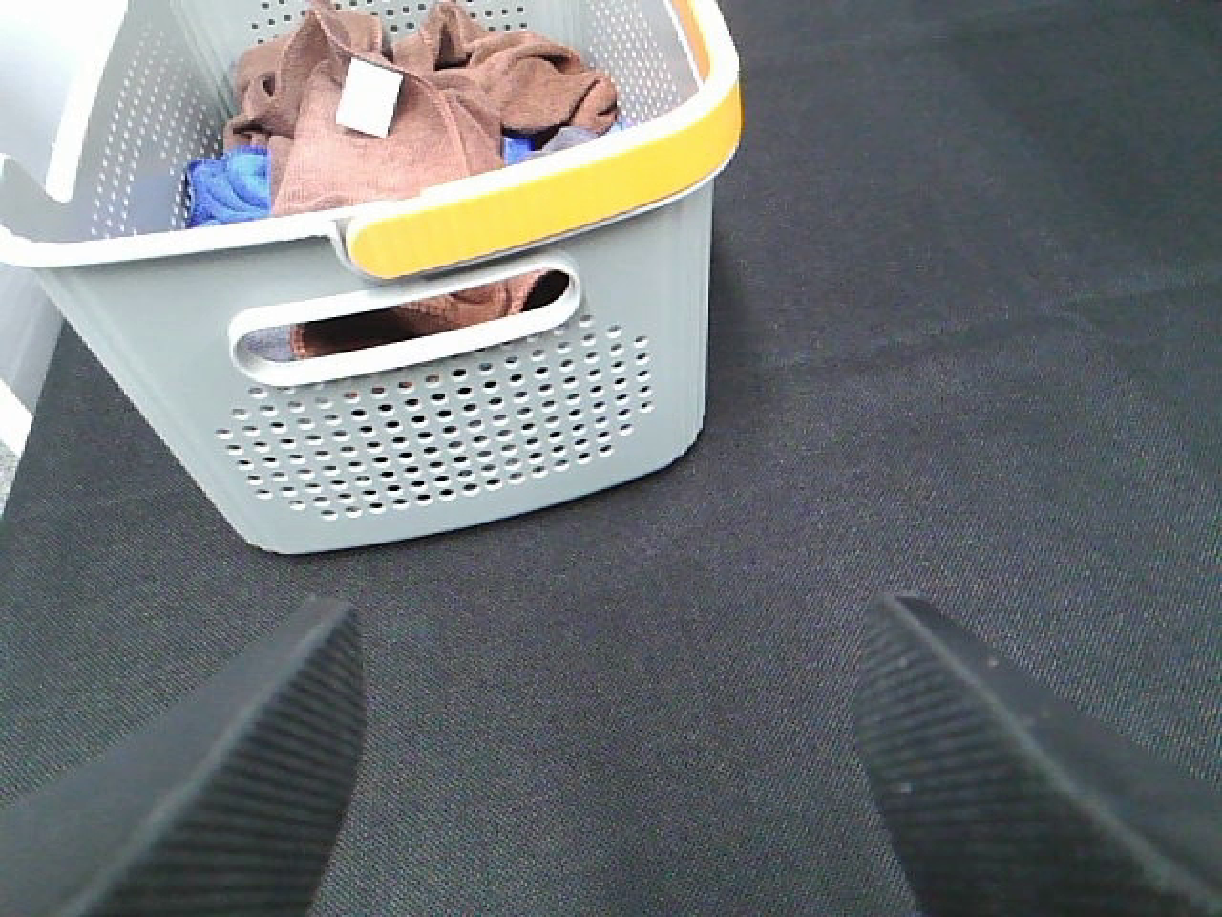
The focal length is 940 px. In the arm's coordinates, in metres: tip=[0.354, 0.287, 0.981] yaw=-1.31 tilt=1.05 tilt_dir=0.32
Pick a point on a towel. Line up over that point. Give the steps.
Towel: at (411, 117)
Going straight down, the gripper lands: below the image
Offset right in the image: about -0.116 m
Offset up in the image: about 0.384 m
Image right, in the arm's axes = (cos(yaw), sin(yaw)) = (cos(-1.31), sin(-1.31)) = (0.258, -0.966)
Image up, in the arm's axes = (-sin(yaw), cos(yaw)) = (0.966, 0.258)
Move = offset right * image right + offset up * image up = -0.116 * (0.258, -0.966) + 0.384 * (0.966, 0.258) = (0.341, 0.211) m
New position = tip + move = (0.354, 0.287) + (0.341, 0.211) = (0.695, 0.498) m
Distance to move = sqrt(0.341^2 + 0.211^2) = 0.401 m
Already lined up (within 0.02 m)? 0.401 >= 0.02, so no
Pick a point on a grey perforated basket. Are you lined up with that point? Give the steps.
Grey perforated basket: at (480, 411)
Going straight down, the gripper lands: below the image
Offset right in the image: about -0.064 m
Offset up in the image: about 0.186 m
Image right, in the arm's axes = (cos(yaw), sin(yaw)) = (cos(-1.31), sin(-1.31)) = (0.258, -0.966)
Image up, in the arm's axes = (-sin(yaw), cos(yaw)) = (0.966, 0.258)
Move = offset right * image right + offset up * image up = -0.064 * (0.258, -0.966) + 0.186 * (0.966, 0.258) = (0.163, 0.110) m
New position = tip + move = (0.354, 0.287) + (0.163, 0.110) = (0.517, 0.397) m
Distance to move = sqrt(0.163^2 + 0.110^2) = 0.197 m
Lined up (within 0.02 m)? 0.197 >= 0.02, so no
